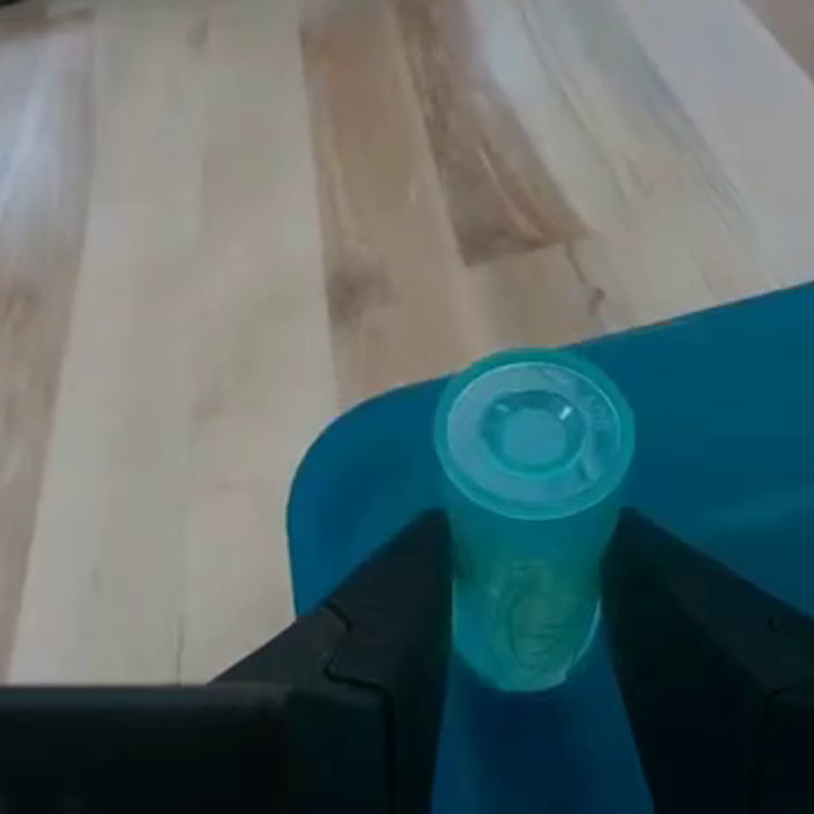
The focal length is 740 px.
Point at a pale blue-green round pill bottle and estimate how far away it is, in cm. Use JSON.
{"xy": [532, 419], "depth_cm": 9.0}
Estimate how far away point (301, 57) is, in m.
0.318
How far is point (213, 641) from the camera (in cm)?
17.2
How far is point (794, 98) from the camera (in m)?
0.248
